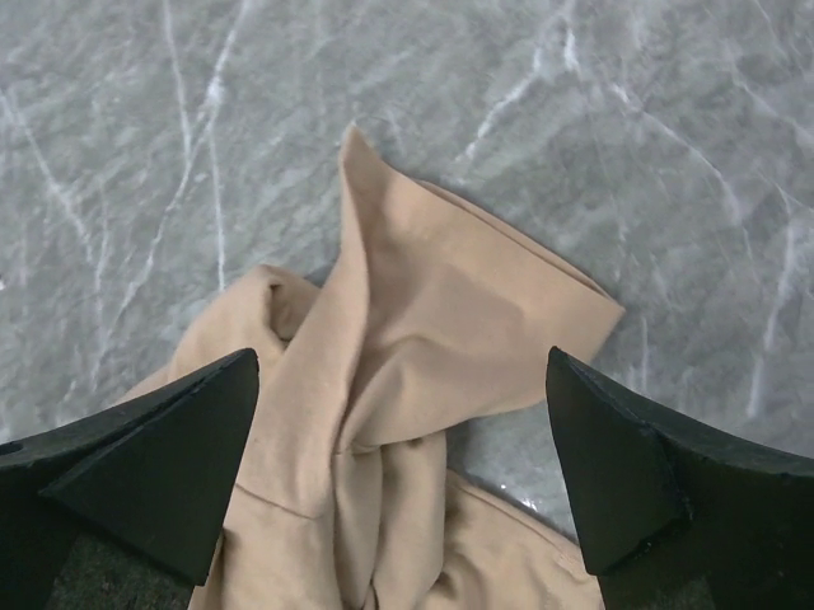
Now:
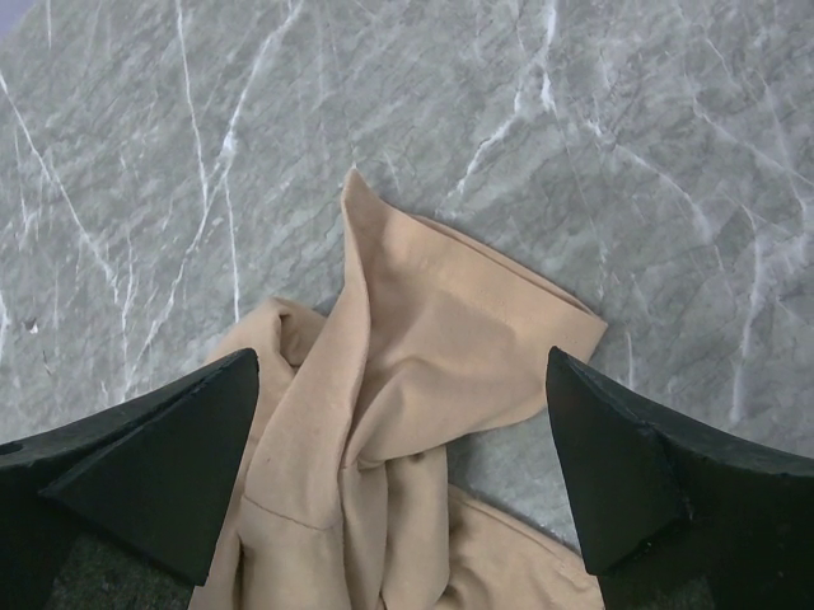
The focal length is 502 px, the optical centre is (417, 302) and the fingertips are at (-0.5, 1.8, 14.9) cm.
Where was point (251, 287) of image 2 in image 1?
[237, 251]
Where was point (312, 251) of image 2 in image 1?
[305, 215]
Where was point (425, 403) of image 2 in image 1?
[426, 386]
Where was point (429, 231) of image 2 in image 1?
[434, 199]
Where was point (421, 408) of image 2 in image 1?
[421, 391]
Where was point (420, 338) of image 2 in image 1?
[422, 315]
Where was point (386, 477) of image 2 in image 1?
[380, 461]
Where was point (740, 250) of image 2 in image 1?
[771, 236]
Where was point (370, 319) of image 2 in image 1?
[369, 293]
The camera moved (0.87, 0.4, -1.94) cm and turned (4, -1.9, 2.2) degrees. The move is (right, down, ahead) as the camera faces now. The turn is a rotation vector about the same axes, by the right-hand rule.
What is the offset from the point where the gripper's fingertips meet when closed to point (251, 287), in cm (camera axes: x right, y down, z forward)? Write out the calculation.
Match in image 1: (237, 251)
Lens distortion: small
Without the rotation = (237, 251) rotated by (-4, 1.9, -2.2) degrees = (255, 293)
Parallax in y = 293 − 287 = 6 px, too small to triangulate
Depth by eye ≈ 32.6 cm
Right of the camera = (x − centre x) × depth / focal length = (251 − 417) × 32.6 / 502 = -10.8 cm
Down from the camera = (y − centre y) × depth / focal length = (287 − 302) × 32.6 / 502 = -1.0 cm
Offset = (right, down, depth) − fingertips = (-10.8, -1.0, 32.6) − (-0.5, 1.8, 14.9) = (-10.3, -2.8, 17.7) cm
Is that point where the fingertips would close? no
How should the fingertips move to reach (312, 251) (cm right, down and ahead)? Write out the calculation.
Match in image 1: (305, 215)
Lens distortion: small
Without the rotation = (305, 215) rotated by (-4, 1.9, -2.2) degrees = (321, 255)
Parallax in x = 321 − 312 = 9 px, too small to triangulate
Depth by eye ≈ 31.1 cm
Right of the camera = (x − centre x) × depth / focal length = (312 − 417) × 31.1 / 502 = -6.5 cm
Down from the camera = (y − centre y) × depth / focal length = (251 − 302) × 31.1 / 502 = -3.2 cm
Offset = (right, down, depth) − fingertips = (-6.5, -3.2, 31.1) − (-0.5, 1.8, 14.9) = (-6.0, -5.0, 16.2) cm
Is that point where the fingertips would close? no
